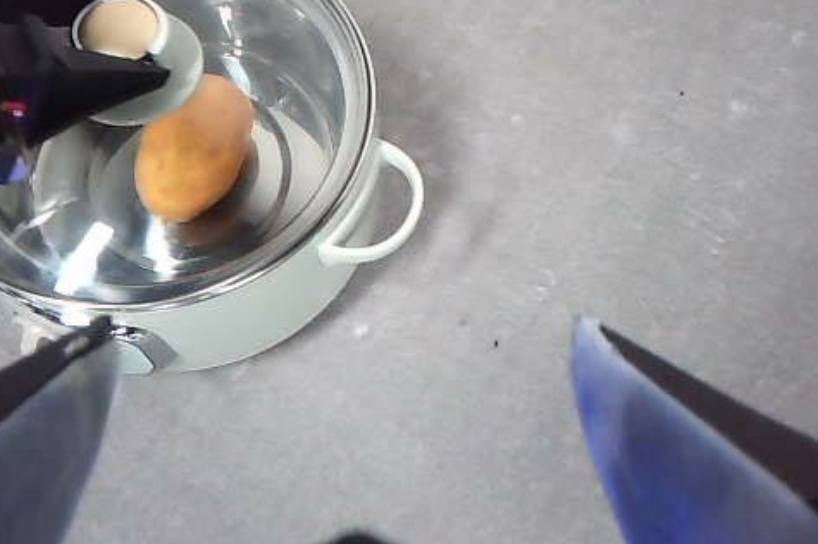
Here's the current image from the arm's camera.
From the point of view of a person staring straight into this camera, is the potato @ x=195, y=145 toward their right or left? Right.
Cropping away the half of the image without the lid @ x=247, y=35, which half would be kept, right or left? Left.
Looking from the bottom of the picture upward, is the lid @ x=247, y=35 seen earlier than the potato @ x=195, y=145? No.
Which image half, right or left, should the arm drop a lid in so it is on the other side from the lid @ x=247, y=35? Right.
